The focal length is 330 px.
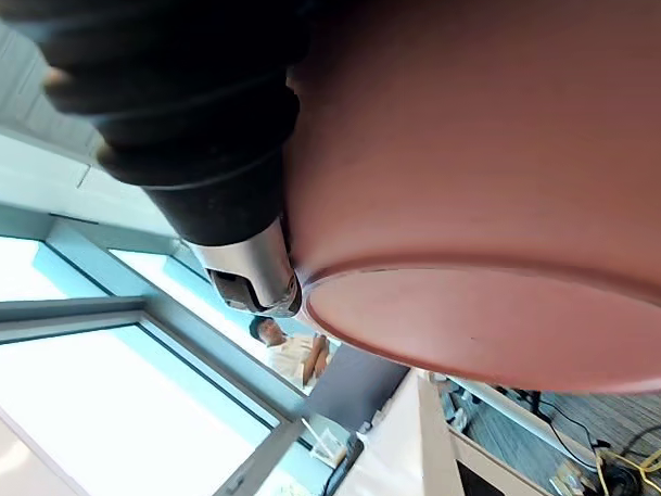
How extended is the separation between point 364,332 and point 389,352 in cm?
2.6

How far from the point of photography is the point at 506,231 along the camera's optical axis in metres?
0.069

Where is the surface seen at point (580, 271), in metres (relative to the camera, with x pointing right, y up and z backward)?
(0.051, -0.005, -0.068)

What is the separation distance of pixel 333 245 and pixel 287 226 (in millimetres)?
13

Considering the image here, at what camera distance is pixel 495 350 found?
131mm

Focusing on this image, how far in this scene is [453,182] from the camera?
66mm

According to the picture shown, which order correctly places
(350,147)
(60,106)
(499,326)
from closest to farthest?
(60,106) → (350,147) → (499,326)

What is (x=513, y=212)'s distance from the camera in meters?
0.066

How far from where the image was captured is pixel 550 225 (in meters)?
0.066

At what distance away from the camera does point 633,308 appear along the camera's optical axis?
7.4 centimetres

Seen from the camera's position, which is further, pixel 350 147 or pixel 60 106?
pixel 350 147

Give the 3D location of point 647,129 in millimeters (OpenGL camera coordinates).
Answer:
(49, 18, -52)

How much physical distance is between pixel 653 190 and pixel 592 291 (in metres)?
0.024

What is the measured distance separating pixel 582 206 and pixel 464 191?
0.068ft

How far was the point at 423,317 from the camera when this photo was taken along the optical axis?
0.124m

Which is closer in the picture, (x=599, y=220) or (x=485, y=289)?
(x=599, y=220)

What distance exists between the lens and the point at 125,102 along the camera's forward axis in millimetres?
42

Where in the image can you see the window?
[46,423]
